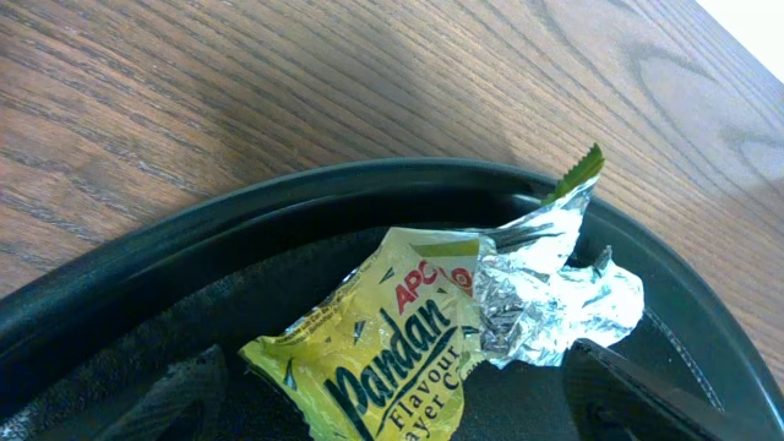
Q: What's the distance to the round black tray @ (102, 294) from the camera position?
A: 0.084m
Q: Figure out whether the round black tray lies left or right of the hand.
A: Left
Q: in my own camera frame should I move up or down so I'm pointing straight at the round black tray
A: Up
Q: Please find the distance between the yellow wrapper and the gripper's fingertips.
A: 0.006m
